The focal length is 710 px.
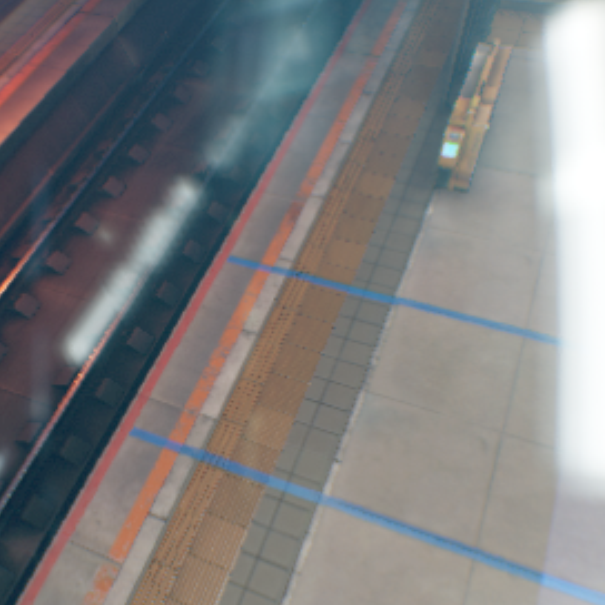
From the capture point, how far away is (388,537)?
752 centimetres

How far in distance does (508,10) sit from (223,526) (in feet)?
37.0

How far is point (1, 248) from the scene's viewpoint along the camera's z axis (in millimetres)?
11718

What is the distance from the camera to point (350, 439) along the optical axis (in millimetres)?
8260

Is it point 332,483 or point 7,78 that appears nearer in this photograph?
point 332,483

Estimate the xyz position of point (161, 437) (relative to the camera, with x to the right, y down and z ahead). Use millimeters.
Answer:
(-1688, 1593, 8120)

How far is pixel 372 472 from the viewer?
8003mm

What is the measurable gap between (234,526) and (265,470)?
753mm

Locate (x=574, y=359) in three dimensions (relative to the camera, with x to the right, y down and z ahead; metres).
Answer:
(3.09, 0.72, 9.23)

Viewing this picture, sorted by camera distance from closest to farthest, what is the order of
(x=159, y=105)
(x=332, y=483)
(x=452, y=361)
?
(x=332, y=483)
(x=452, y=361)
(x=159, y=105)

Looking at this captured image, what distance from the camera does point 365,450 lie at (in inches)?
322

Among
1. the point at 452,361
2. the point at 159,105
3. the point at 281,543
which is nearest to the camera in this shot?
the point at 281,543

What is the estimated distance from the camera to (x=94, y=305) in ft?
36.0

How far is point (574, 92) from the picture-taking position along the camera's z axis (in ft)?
42.2

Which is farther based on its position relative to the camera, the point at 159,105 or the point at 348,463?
the point at 159,105

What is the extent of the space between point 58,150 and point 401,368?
26.2 feet

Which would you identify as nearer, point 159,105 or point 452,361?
point 452,361

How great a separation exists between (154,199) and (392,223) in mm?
4443

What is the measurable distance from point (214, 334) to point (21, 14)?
9568 millimetres

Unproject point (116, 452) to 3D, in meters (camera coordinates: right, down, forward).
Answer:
(-2.18, 1.76, 7.94)

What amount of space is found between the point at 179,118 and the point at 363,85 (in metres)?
3.70

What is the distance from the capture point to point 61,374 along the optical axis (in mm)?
10004

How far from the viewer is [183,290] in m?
11.3
